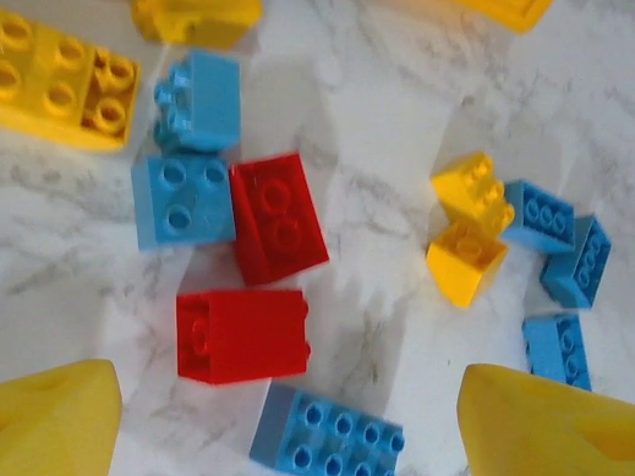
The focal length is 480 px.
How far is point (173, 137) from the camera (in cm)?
17.8
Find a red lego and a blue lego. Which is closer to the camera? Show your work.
Red lego: pixel (244, 334), depth ≈ 16.4 cm
Blue lego: pixel (312, 438), depth ≈ 18.8 cm
Depths: 16.4 < 18.8
Answer: red lego
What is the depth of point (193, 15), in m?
0.180
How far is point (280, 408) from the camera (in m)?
0.190
